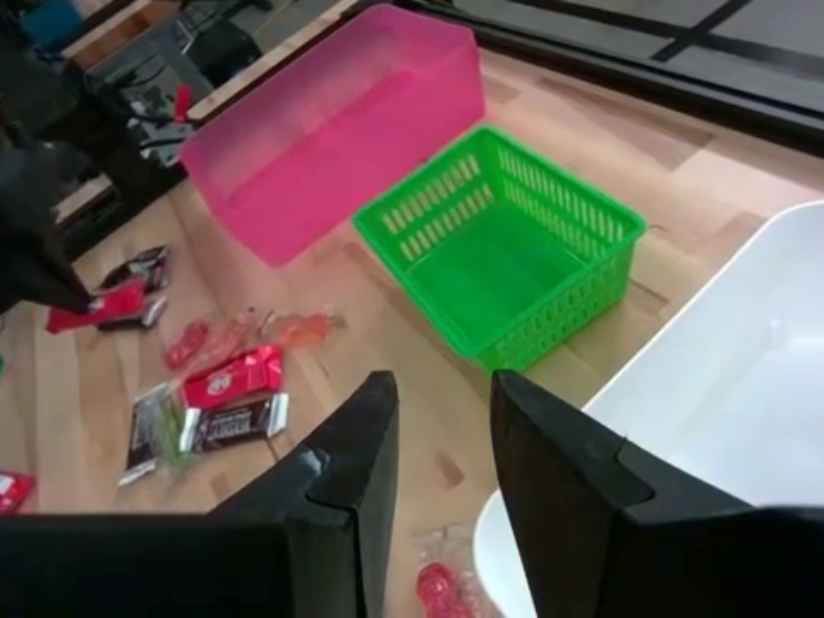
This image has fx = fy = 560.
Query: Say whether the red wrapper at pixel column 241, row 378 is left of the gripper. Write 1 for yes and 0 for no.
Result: 1
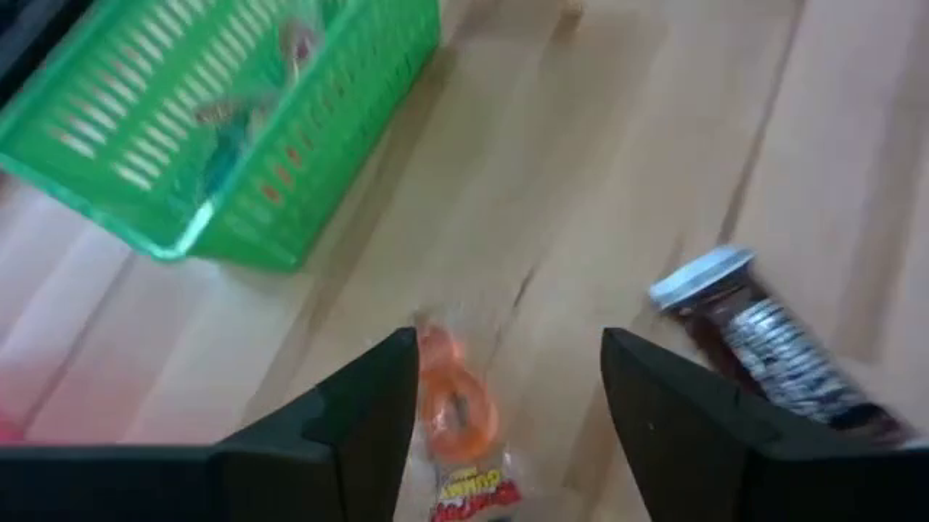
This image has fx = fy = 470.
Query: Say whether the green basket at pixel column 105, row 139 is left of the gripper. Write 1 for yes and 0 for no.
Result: 1
